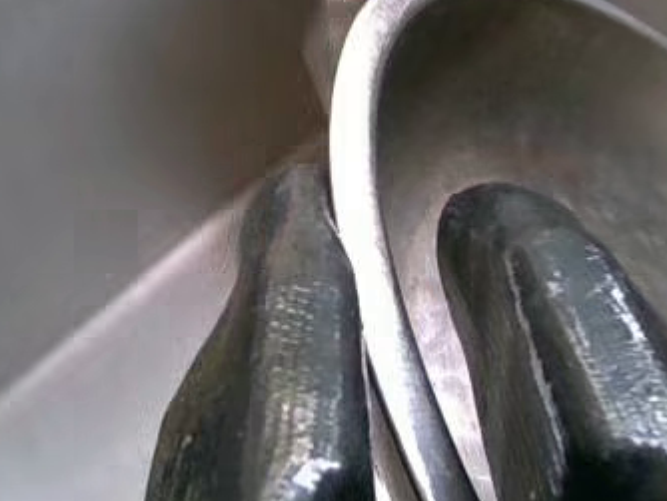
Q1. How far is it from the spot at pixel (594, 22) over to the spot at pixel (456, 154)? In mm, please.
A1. about 51 millimetres

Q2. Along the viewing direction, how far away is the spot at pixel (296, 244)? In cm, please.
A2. about 8.2 centimetres

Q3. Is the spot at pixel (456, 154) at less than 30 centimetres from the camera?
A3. yes

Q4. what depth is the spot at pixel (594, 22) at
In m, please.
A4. about 0.181 metres

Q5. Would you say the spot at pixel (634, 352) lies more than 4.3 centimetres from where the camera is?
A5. yes

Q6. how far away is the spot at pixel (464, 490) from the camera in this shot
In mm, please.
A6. about 74 millimetres

